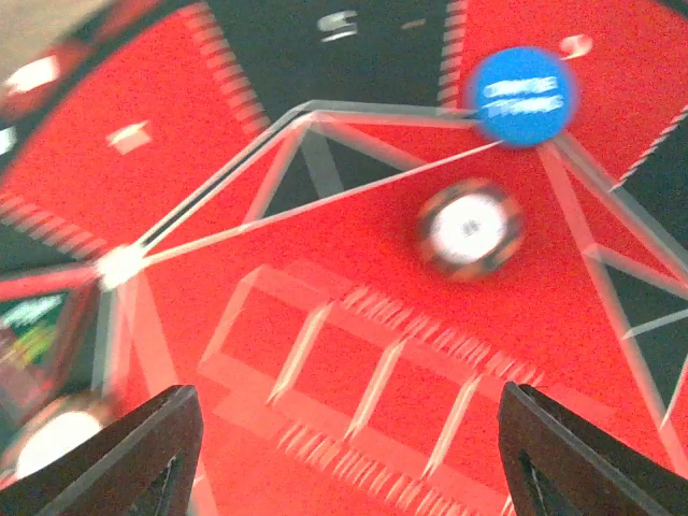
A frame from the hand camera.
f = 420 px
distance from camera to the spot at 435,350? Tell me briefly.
Maybe 18.5 cm.
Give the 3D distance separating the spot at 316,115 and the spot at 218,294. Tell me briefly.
My estimate is 9.4 cm.
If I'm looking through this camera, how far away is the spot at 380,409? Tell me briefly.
I'd say 18.3 cm.
